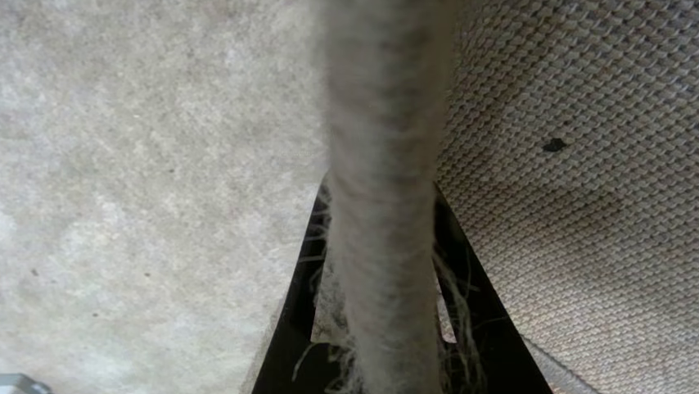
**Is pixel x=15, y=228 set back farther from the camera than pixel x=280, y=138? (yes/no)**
Yes.

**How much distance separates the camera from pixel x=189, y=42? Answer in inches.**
10.0

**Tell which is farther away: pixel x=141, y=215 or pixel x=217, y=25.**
pixel x=141, y=215

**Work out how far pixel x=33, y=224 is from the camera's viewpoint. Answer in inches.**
14.5

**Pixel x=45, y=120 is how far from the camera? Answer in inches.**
11.9

